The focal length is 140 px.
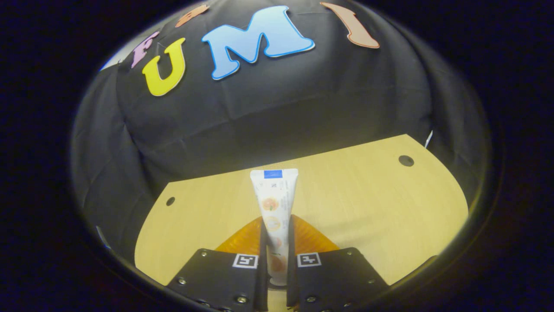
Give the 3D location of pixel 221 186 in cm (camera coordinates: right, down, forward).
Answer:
(-18.7, 10.1, 42.7)

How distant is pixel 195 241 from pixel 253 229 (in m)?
0.28

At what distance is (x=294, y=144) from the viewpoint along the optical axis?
459mm

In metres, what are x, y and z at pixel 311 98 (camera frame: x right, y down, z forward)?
(0.100, -0.206, 0.366)

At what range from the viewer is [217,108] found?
40.9 centimetres

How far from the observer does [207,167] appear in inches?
21.75

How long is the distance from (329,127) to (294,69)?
0.23 meters

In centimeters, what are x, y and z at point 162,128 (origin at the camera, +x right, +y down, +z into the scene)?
(-52.7, -15.9, 45.9)

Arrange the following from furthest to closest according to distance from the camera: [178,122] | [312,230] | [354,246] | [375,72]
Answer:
[178,122], [375,72], [354,246], [312,230]

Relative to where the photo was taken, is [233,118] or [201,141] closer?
[233,118]

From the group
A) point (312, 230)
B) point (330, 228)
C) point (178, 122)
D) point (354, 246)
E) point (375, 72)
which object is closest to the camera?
point (312, 230)

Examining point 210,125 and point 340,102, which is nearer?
point 340,102

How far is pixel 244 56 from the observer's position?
0.30 meters

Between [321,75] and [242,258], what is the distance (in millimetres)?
456

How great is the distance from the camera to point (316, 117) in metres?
0.40

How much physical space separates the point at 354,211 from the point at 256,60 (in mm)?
513

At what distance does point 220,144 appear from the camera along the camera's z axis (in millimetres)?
487

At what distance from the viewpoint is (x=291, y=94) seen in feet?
1.20

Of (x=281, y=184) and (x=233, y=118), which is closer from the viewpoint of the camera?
(x=281, y=184)

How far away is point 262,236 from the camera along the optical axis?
0.10 m

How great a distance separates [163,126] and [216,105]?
31.6 cm

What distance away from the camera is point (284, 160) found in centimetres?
49.7

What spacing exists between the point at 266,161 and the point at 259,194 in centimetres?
38.6
